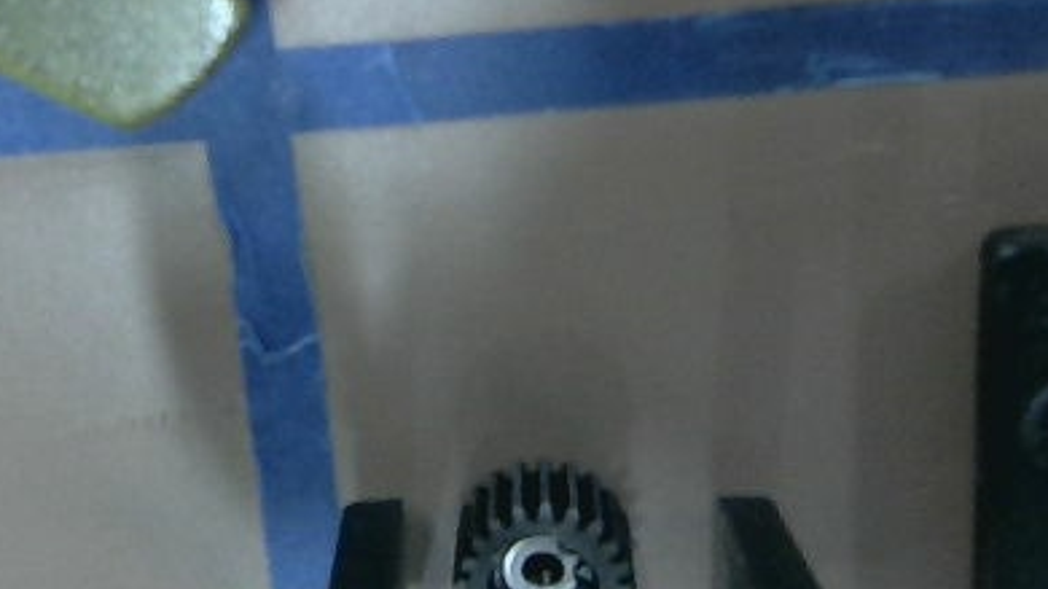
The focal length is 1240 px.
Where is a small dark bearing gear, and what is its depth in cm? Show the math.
Pixel: (546, 547)
Edge pixels: (455, 560), (630, 560)
Apparent size = 630 − 455 = 175 px
True size ≈ 2.1 cm
Depth = focal length × true size / apparent size = 1240 × 2.1 / 175 = 14.9 cm
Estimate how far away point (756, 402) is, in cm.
15.1
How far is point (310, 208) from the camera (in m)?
0.148
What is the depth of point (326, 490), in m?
0.157
